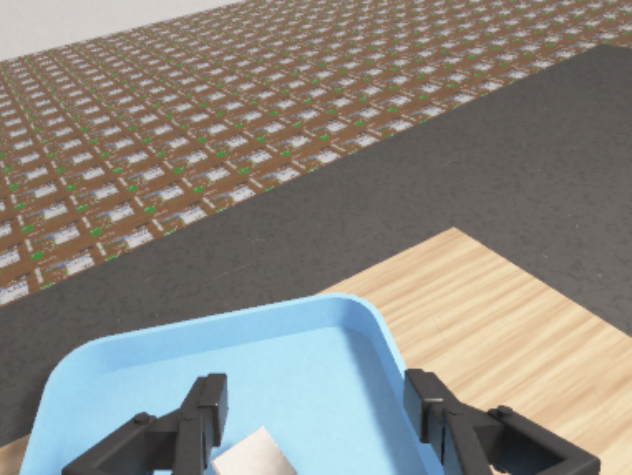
Compute the depth of the spot at (254,127) in camera coordinates. Report lengths in metres. Roughly is fine.
Answer:
2.11
What distance separates the tray at (276,381) from the camera (metres)? Roughly is fine.
Answer:
0.29
Work out how far the spot at (45,158) is from the tray at (276,381). Report lengths in metres. Roughly is fine.
Answer:
2.18
Tell me the distance from the camera to the spot at (50,233). Report lengths in metres. Roughly is fine.
Answer:
1.53
how far away is the cube at (254,464) from the camera in this shot
Report lengths in metres. Roughly is fine.
Answer:
0.21
What's the depth of the spot at (219,351) in this frame (metres)? Roughly is fine.
Answer:
0.31
Measure the straight-line distance from the cube at (254,464) to the spot at (50,233). Report lengths in metres. Roughly is fine.
Answer:
1.61
